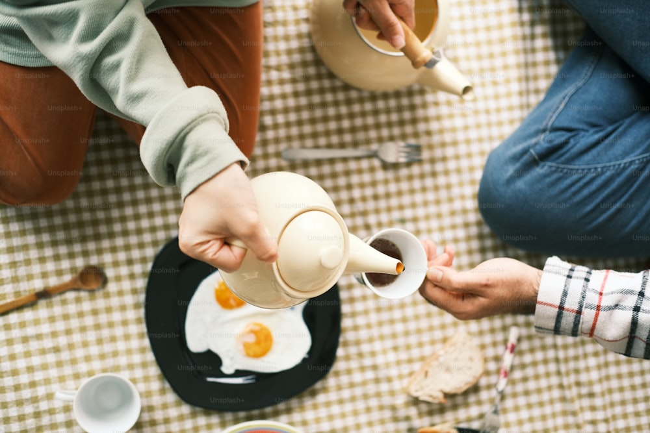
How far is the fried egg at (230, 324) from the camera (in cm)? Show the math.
Edges: (185, 334), (311, 334)
Actual size ≈ 22.3 cm
Size in pixels = 311 - 185 = 126 px
Focal length ≈ 530 px
Depth = focal length * actual size / size in pixels = 530 * 22.3 / 126 = 93.8 cm
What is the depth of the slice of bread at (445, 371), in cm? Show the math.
Edges: (411, 396), (474, 339)
Actual size ≈ 15.8 cm
Size in pixels = sqrt((474 - 411)^2 + (396 - 339)^2) = 85 px
Depth = focal length * actual size / size in pixels = 530 * 15.8 / 85 = 98.5 cm
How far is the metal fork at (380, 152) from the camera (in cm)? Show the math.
Edges: (281, 153), (421, 152)
Actual size ≈ 26.4 cm
Size in pixels = sqrt((421 - 281)^2 + (153 - 152)^2) = 140 px
Depth = focal length * actual size / size in pixels = 530 * 26.4 / 140 = 99.9 cm
